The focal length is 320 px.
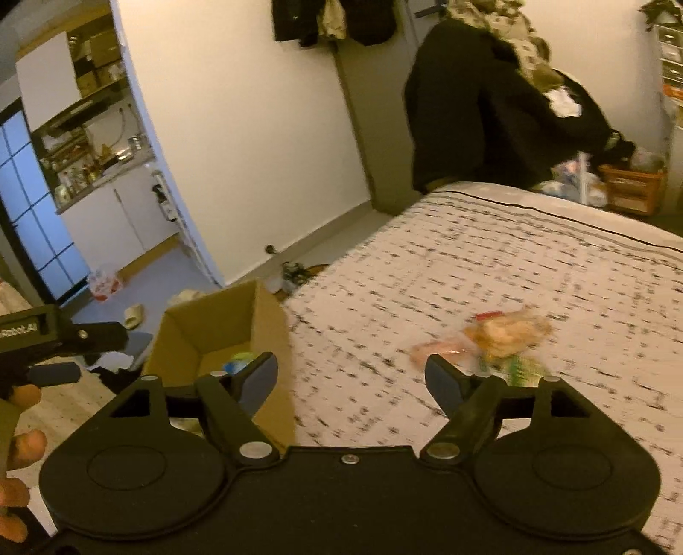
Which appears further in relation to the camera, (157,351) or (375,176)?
(375,176)

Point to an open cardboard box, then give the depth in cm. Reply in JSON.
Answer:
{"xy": [269, 325], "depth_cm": 34.3}

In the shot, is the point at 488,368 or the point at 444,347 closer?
the point at 488,368

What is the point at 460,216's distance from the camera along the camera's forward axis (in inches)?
21.30

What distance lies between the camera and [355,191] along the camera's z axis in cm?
169.2

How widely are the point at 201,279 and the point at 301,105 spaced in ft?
3.47

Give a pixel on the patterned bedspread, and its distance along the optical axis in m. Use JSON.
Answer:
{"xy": [491, 273], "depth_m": 0.410}

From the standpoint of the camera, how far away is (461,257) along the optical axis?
0.46 m

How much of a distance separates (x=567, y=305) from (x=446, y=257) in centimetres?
19.9

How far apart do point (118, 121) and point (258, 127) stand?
188.3 centimetres

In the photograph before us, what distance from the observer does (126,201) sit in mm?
1891

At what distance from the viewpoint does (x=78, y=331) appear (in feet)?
0.44

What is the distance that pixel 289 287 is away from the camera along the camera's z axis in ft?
4.11

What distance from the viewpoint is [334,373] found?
364 millimetres

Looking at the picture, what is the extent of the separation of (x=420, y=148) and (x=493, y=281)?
0.43 m

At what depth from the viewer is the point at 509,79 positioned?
0.49m

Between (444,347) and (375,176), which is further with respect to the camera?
(375,176)

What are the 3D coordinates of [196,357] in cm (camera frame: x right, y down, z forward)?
(-22.6, 11.1, 41.9)

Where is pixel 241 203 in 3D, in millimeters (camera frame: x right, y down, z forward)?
(-480, -340, 1318)
